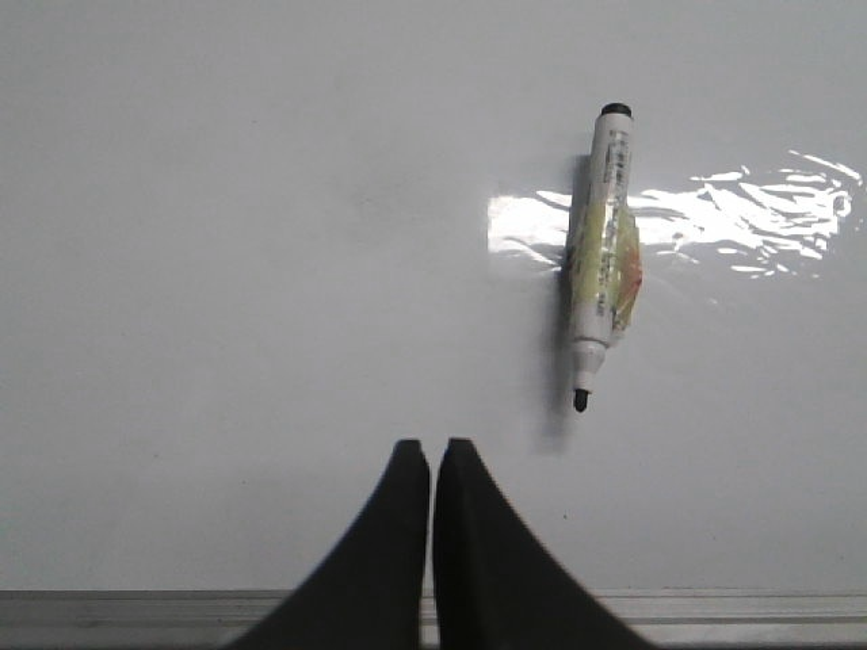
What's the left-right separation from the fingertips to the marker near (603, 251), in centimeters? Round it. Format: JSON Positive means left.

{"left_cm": -7}

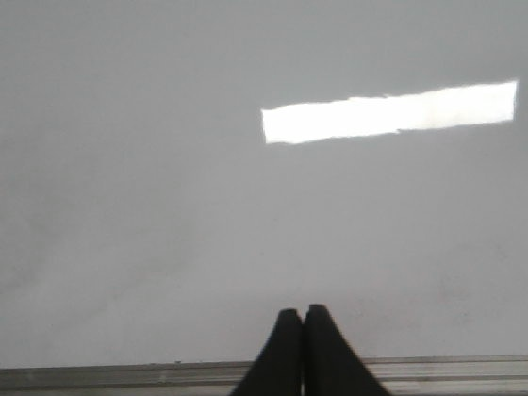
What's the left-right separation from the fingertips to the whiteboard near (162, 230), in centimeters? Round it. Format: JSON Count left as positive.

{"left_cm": 8}

